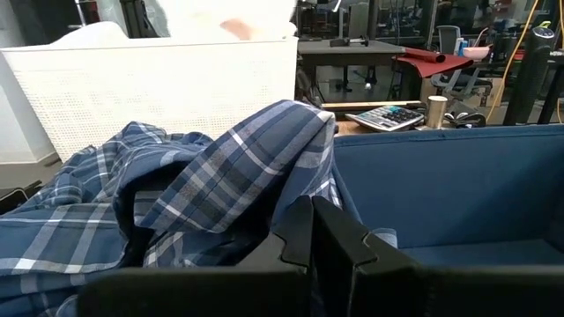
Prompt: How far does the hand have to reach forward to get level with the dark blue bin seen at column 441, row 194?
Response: 17.2 cm ahead.

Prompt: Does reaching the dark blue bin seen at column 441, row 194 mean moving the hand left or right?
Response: Easy: right.

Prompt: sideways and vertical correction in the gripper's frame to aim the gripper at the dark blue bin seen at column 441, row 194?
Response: Go 15.5 cm to the right and 8.3 cm down.

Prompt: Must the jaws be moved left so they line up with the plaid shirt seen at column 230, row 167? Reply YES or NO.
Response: YES

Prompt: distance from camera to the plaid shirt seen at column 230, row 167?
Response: It's 10.7 cm away.

